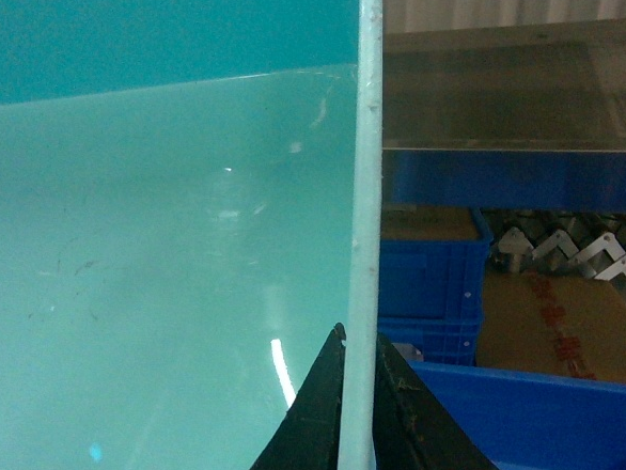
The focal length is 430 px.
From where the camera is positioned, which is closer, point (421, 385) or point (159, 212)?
point (421, 385)

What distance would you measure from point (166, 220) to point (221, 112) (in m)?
0.053

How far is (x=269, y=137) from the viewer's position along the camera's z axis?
7.11 inches

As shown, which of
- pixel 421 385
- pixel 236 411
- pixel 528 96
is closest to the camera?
pixel 421 385

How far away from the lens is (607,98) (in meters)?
0.623

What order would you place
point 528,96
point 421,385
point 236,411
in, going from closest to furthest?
point 421,385 < point 236,411 < point 528,96

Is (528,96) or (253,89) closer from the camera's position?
(253,89)

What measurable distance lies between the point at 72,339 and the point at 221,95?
0.121 metres

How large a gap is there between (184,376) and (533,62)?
0.792 m

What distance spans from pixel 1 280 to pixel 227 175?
11.2 centimetres

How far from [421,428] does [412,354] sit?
0.755m

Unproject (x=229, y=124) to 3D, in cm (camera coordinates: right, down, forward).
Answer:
(-3.6, -4.8, 18.7)

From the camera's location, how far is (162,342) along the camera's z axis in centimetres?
16.8

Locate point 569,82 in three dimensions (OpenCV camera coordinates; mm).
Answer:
(403, -239, 669)

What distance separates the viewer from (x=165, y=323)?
0.560ft

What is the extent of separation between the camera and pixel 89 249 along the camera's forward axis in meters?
0.190

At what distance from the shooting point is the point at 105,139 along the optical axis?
20.0 centimetres

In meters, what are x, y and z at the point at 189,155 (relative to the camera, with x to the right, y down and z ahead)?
(-0.054, -0.035, 0.189)

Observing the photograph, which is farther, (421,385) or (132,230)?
(132,230)

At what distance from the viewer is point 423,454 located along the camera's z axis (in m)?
0.065

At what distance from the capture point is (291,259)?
16.6 centimetres

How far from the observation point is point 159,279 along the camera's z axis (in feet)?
0.582

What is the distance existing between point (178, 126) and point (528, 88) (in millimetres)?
656
